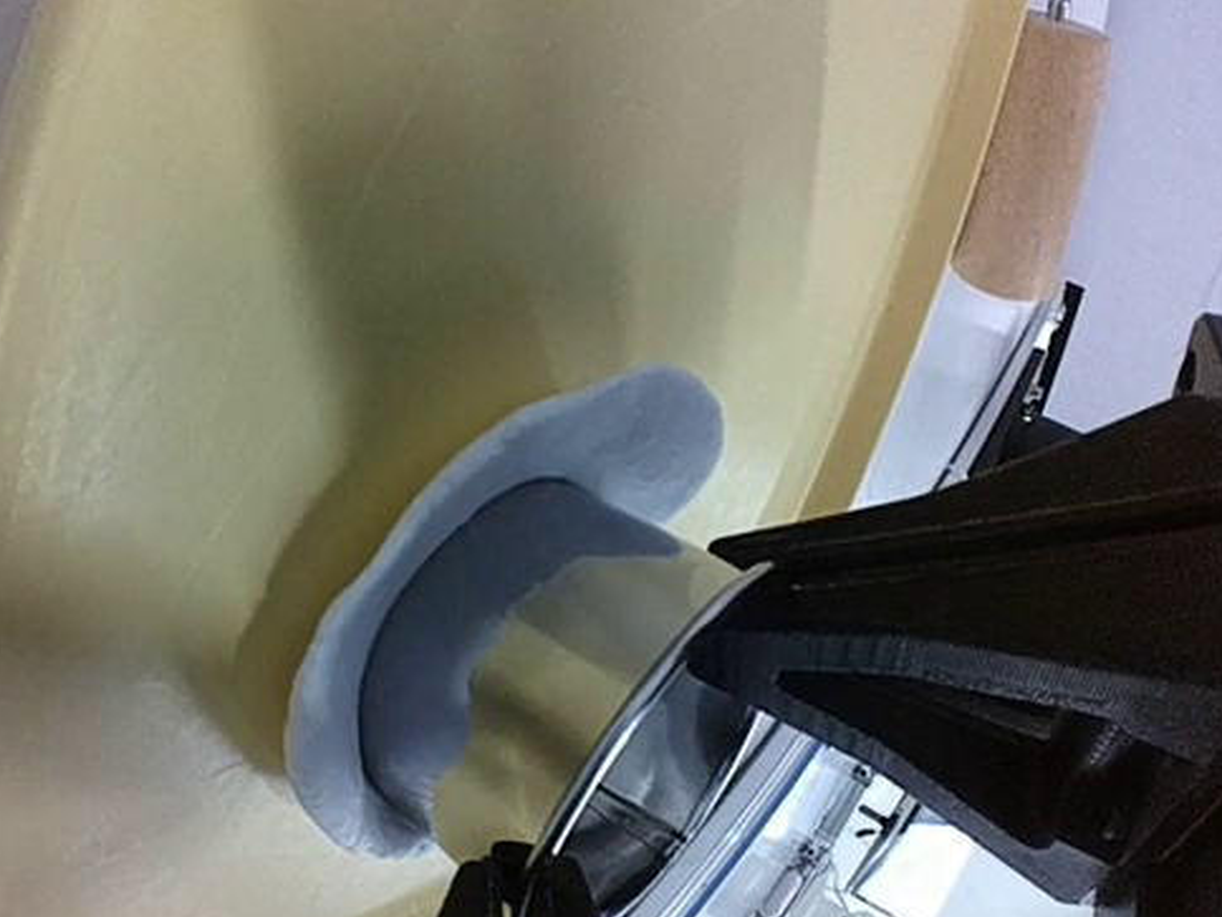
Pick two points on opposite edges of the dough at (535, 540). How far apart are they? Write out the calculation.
Physical span ≈ 7.7 cm
Edges: (306, 812), (681, 368)
Apparent span = √((681 − 306)² + (812 − 368)²) = 581 px
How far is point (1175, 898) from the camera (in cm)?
7.7
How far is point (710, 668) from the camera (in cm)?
12.2
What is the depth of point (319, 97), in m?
0.06
